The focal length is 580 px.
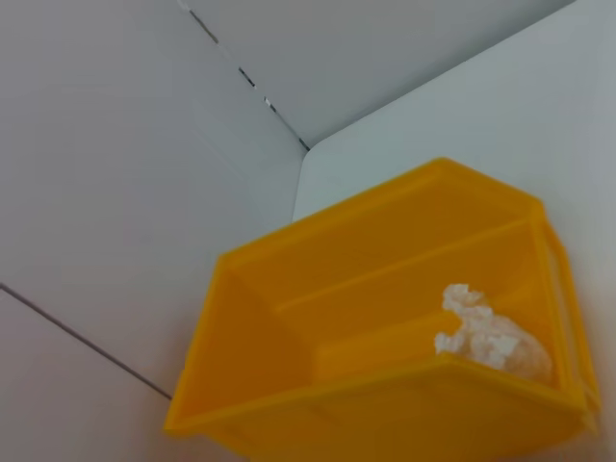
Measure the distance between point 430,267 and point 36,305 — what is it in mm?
245

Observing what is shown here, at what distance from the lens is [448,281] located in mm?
386

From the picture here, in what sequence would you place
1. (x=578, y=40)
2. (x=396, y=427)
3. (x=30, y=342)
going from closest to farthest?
1. (x=396, y=427)
2. (x=30, y=342)
3. (x=578, y=40)

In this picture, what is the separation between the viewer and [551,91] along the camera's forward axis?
0.498 m

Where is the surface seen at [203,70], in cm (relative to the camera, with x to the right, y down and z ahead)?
(-10.1, -16.7, 60.5)

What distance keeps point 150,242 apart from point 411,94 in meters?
0.338

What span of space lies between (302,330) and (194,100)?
10.27 inches

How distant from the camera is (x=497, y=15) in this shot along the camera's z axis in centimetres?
60.0

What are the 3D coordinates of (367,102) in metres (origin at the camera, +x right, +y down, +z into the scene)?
(0.075, -0.151, 0.675)

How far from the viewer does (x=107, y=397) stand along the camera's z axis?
0.372 meters

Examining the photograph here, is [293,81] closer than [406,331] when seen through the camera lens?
No

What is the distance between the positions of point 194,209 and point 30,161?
0.149 metres

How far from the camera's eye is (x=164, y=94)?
0.534 meters

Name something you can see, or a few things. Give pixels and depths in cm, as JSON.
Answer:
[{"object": "paper ball", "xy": [491, 332], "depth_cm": 31.3}, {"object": "trash can", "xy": [318, 404], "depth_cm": 29.1}]

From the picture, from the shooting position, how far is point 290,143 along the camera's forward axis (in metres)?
0.697

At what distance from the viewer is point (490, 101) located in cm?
54.3

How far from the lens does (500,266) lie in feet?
1.205

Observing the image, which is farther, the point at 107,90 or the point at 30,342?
the point at 107,90
